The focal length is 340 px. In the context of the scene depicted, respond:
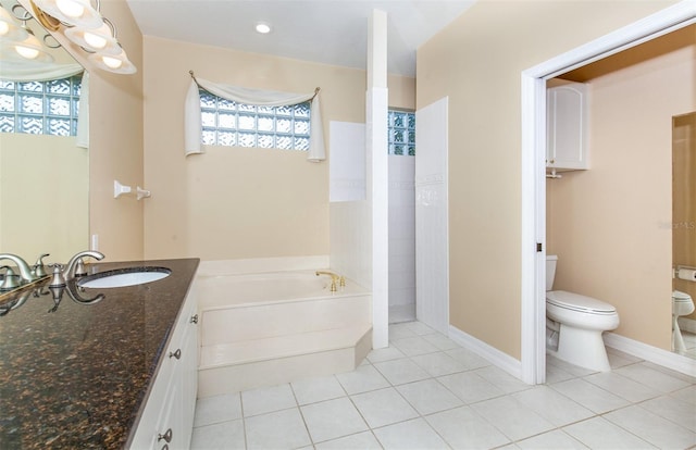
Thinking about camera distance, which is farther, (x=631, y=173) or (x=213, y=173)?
(x=213, y=173)

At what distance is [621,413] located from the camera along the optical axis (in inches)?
71.4

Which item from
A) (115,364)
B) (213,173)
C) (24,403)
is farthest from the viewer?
(213,173)

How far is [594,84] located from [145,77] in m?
3.92

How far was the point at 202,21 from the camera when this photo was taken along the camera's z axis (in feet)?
9.26

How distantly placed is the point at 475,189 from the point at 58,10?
2513mm

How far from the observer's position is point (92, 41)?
1612 millimetres

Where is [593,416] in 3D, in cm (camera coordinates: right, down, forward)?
(129, 101, 178)

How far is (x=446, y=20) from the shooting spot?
2723 mm

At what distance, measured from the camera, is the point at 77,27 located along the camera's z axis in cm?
149

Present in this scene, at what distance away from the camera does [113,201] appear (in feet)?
7.41

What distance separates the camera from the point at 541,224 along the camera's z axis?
2121mm

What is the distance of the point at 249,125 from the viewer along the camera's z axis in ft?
11.4

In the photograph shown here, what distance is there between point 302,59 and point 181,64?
46.6 inches

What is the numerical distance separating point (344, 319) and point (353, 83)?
259cm

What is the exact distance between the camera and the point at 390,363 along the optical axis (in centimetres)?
242

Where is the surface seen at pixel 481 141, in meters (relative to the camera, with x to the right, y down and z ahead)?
(0.98, -0.61, 2.49)

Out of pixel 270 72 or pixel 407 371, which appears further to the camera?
pixel 270 72

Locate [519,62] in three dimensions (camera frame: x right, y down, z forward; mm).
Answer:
(1092, -1036, 2154)

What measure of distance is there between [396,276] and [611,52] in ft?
8.85

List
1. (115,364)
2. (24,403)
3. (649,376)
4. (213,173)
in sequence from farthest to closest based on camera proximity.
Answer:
(213,173), (649,376), (115,364), (24,403)

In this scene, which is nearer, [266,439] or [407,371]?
[266,439]

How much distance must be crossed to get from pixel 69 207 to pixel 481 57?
2.71 m
